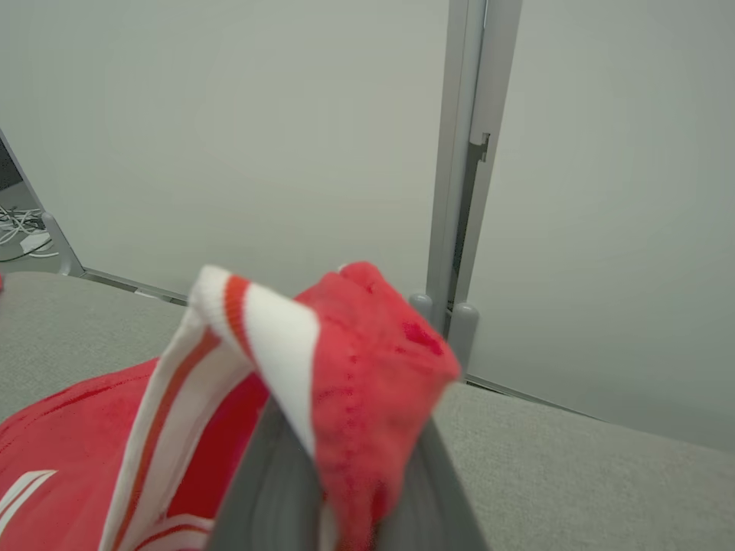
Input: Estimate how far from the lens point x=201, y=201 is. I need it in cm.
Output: 67.3
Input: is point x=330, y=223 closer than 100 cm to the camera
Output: yep
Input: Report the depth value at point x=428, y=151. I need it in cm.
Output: 47.7
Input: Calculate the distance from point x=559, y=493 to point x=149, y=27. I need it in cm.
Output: 72.1
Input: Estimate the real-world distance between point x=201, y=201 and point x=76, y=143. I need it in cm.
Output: 30.9
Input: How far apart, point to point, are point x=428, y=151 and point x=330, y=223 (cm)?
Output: 19.6
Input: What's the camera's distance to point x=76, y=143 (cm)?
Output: 70.7
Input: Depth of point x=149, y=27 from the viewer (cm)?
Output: 51.0
